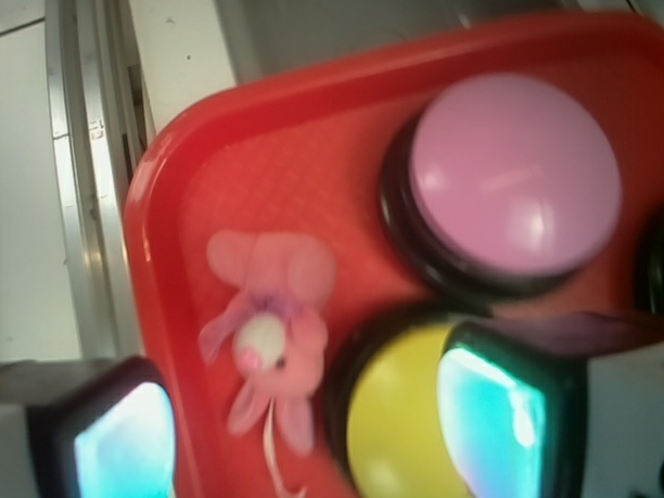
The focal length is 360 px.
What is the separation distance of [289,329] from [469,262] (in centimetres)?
6.3

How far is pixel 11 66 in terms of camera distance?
0.18 meters

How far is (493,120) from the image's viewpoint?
0.392ft

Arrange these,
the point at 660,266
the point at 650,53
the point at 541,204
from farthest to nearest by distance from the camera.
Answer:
the point at 650,53 > the point at 660,266 > the point at 541,204

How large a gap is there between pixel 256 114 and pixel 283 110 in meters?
0.01

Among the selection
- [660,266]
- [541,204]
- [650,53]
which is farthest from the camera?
[650,53]

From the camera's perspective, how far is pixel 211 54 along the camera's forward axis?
0.17 meters

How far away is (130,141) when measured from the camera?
0.512 ft

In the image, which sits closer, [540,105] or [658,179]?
[540,105]

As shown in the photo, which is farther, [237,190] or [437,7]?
[437,7]

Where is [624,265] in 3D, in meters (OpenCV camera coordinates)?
(0.127, 0.007, 0.152)

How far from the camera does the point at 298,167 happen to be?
0.16 metres

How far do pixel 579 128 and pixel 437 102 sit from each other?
0.05m

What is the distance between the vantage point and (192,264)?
0.498 feet

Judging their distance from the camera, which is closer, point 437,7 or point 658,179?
point 658,179

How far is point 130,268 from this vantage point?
5.38 inches

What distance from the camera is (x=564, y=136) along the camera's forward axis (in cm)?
11.8

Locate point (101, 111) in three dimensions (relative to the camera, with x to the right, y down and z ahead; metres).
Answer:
(-0.101, -0.061, 0.146)

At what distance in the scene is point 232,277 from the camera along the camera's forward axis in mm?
129

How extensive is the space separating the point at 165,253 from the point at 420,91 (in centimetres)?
13.0

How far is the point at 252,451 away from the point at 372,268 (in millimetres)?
90

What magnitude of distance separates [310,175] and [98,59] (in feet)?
0.37

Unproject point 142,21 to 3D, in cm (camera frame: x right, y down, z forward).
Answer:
(-9.7, -11.7, 17.0)
